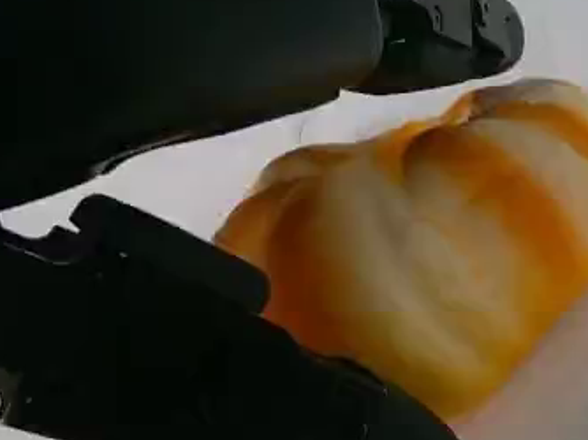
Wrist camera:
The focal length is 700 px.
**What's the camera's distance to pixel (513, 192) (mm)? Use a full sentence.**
Looking through the camera, pixel (513, 192) is about 141 millimetres away.

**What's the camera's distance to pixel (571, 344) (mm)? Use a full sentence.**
Looking through the camera, pixel (571, 344) is about 154 millimetres away.

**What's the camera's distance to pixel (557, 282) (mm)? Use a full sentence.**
Looking through the camera, pixel (557, 282) is about 144 millimetres away.

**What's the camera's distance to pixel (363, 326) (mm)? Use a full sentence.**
Looking through the camera, pixel (363, 326) is about 130 millimetres away.

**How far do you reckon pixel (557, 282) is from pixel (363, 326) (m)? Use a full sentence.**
Measured point to point, pixel (557, 282) and pixel (363, 326) are 0.046 metres apart.

